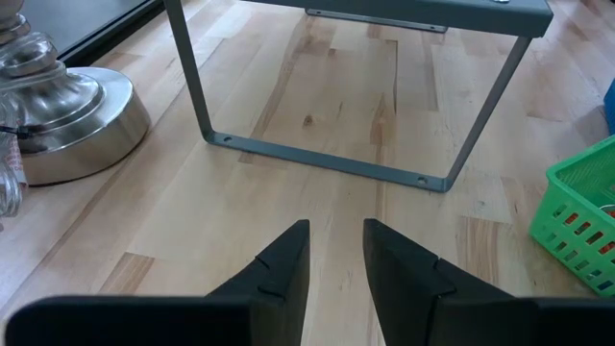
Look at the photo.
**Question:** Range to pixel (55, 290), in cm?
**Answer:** Approximately 19.0 centimetres

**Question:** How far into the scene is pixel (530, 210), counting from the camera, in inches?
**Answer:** Approximately 9.3 inches

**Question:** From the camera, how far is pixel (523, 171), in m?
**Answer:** Approximately 0.263 metres

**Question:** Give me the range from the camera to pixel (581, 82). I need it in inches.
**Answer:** Approximately 14.2 inches

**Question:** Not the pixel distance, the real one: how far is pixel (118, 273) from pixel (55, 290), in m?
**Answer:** Approximately 0.036 metres

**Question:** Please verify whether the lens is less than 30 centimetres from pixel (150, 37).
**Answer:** No

